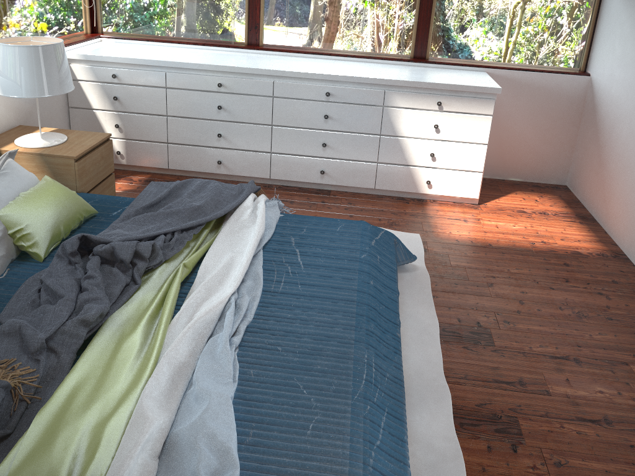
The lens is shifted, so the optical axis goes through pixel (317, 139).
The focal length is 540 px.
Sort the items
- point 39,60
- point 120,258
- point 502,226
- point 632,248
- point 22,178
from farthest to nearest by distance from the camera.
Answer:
point 502,226 → point 632,248 → point 39,60 → point 22,178 → point 120,258

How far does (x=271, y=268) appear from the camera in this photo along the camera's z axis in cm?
243

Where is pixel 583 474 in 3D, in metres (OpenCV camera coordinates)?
(0.92, 1.16, 1.87)

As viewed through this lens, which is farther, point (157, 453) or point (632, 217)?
point (632, 217)

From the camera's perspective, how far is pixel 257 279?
90.7 inches

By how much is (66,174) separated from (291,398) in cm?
196

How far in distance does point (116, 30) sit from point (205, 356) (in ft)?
11.3

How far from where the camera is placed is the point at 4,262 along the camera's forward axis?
7.47 ft

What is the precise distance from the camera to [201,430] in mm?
1468

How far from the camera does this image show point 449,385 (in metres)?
2.23

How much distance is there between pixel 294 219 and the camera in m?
2.89

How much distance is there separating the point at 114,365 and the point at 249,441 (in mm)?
489

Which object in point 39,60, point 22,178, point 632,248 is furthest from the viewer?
point 632,248

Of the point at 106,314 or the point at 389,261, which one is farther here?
the point at 389,261

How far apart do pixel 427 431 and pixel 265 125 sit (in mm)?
2387

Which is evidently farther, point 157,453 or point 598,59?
point 598,59

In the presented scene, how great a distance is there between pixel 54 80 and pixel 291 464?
7.74 ft

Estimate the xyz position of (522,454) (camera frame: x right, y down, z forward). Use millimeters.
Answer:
(731, 1123, 1930)

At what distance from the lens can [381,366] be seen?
1943 millimetres

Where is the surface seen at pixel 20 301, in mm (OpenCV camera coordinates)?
(-1082, 590, 1973)

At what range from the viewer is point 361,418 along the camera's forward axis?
1.67m

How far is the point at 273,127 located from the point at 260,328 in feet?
6.65

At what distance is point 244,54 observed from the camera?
427cm
